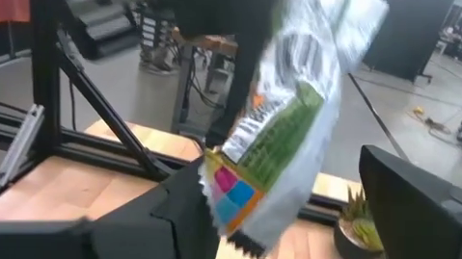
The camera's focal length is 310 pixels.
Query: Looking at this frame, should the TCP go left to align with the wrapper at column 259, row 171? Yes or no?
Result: yes
